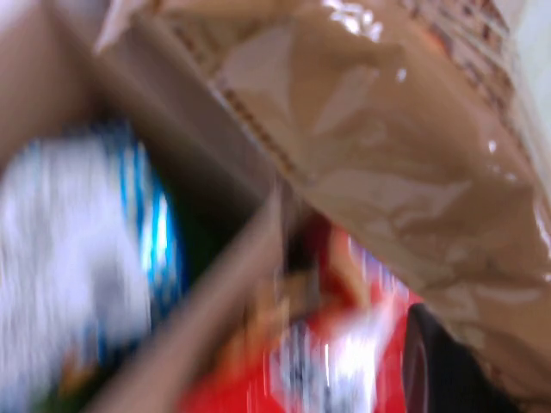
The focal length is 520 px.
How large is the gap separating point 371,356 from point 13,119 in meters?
0.26

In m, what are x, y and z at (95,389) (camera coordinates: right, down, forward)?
(-0.085, 0.082, 0.252)

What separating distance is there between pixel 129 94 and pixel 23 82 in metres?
0.07

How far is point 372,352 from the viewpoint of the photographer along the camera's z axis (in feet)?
0.89

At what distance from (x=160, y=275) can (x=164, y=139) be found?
0.345 ft

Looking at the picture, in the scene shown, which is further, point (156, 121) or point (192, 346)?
point (156, 121)

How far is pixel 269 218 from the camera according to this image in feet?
0.84

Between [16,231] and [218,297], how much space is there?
104 millimetres

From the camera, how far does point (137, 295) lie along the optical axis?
251 millimetres

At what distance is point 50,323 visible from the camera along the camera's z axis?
239 mm

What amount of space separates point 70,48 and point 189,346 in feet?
0.70

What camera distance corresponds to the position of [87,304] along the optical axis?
24.5 centimetres

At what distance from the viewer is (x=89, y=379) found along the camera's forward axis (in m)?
0.25

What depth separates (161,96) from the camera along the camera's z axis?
29.0 centimetres

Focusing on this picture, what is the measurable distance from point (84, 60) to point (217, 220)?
135 millimetres

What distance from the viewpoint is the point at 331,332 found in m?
0.28

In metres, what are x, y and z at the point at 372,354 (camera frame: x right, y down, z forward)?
(0.052, 0.071, 0.272)

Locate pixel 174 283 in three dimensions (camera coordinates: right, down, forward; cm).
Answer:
(-5.0, 3.3, 26.4)

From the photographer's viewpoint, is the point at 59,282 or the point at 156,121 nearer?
the point at 59,282

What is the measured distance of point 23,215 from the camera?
258 millimetres

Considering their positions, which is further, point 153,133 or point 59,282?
point 153,133
